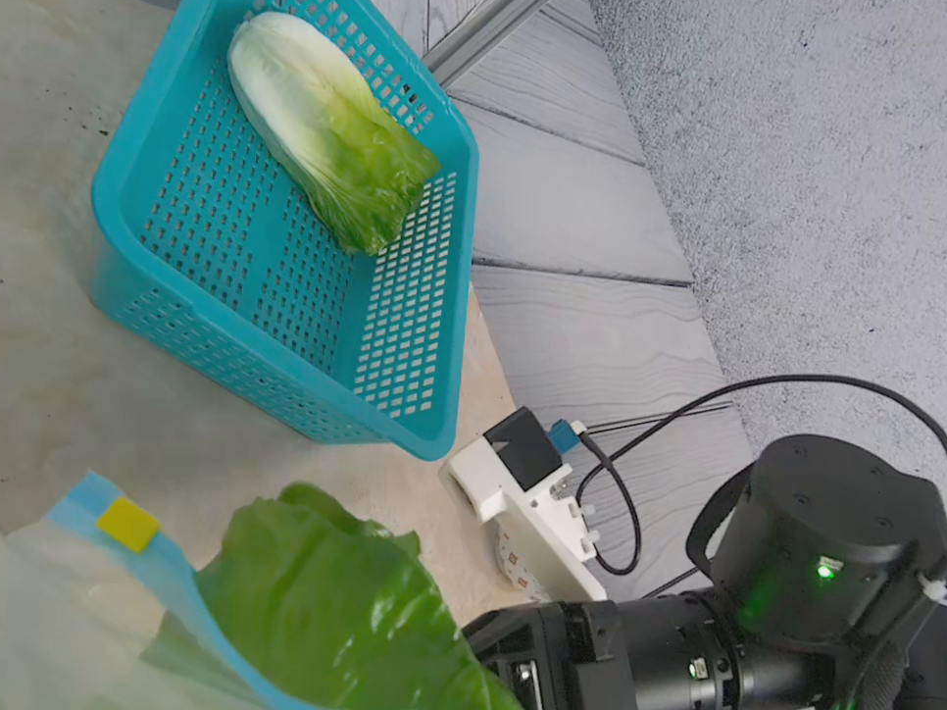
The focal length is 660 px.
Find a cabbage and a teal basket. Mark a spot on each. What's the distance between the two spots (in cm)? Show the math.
Cabbage: at (360, 165), depth ~ 50.2 cm
Teal basket: at (327, 332), depth ~ 53.9 cm
Gap in the image plane ~ 11.9 cm
Depth gap = 53.9 - 50.2 = 3.7 cm
Distance = sqrt(gap in the image plane**2 + depth gap**2) = sqrt(11.9**2 + 3.7**2) = 12.5 cm
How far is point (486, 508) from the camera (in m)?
0.276
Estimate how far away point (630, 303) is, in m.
0.703
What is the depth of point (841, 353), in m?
0.628
